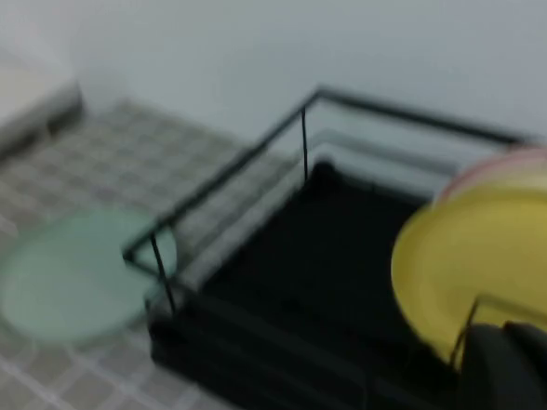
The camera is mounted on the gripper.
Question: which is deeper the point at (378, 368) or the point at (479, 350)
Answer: point at (378, 368)

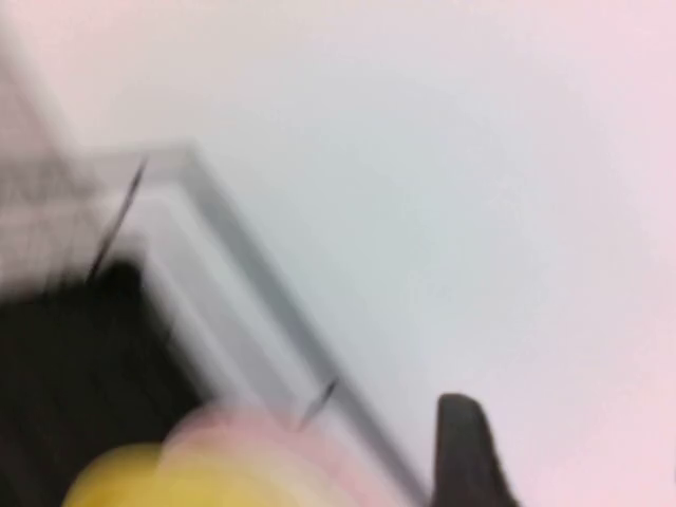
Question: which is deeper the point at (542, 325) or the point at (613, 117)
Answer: point at (542, 325)

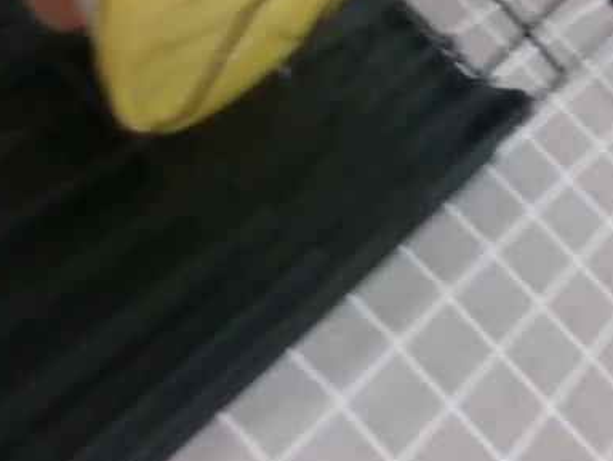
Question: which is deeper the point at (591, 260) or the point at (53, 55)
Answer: point at (591, 260)

